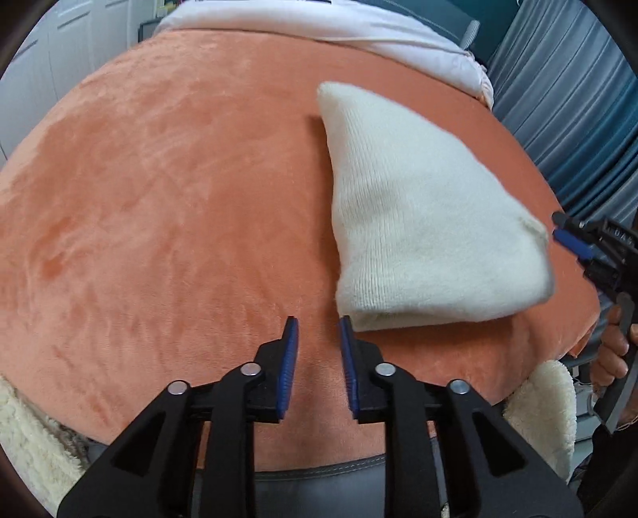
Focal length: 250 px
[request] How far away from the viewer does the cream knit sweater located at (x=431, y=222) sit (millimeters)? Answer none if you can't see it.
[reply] Looks like 152 mm.
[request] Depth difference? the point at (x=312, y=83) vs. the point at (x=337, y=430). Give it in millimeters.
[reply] 239 mm behind.
